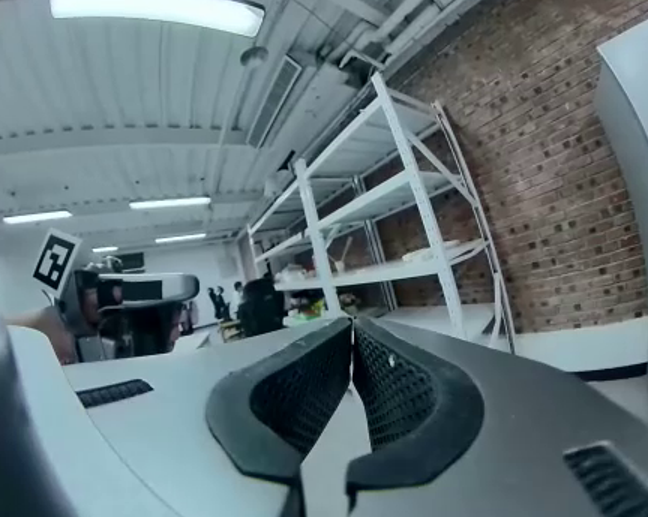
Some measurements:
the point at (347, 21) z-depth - 116.2 cm
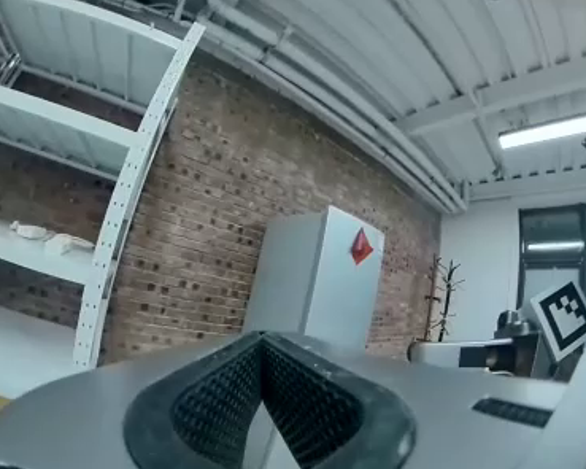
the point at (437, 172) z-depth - 245.6 cm
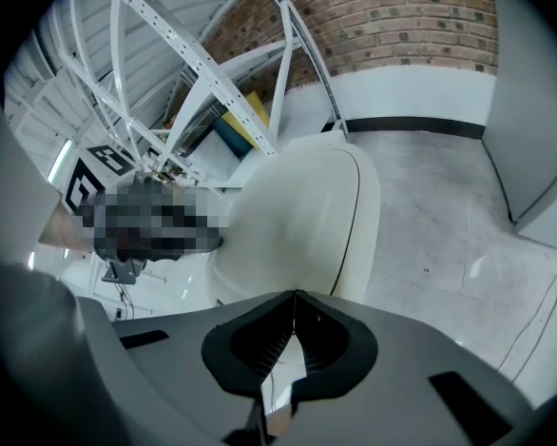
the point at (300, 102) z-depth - 74.7 cm
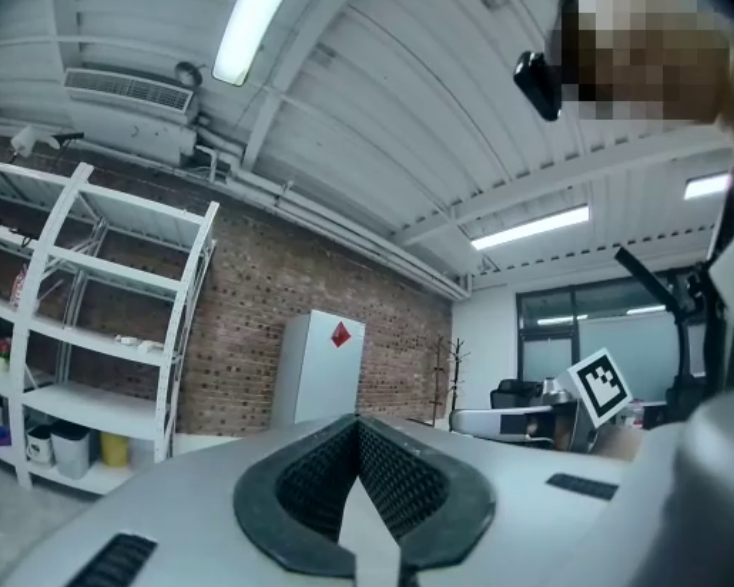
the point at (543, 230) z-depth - 183.3 cm
